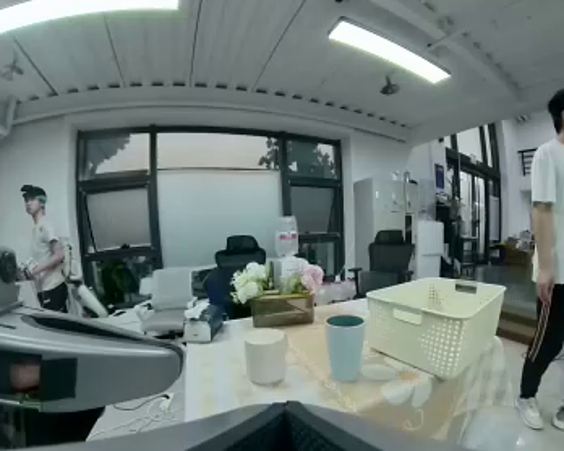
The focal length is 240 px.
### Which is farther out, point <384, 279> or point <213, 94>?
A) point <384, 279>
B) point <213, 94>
B

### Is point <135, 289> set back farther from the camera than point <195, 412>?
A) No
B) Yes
B

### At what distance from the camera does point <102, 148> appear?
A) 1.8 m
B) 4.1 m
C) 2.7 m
C

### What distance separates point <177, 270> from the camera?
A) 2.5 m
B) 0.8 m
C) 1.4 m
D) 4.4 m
A

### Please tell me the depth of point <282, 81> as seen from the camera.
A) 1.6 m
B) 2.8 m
B

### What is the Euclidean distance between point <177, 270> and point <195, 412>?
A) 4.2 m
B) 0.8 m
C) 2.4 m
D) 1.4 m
C

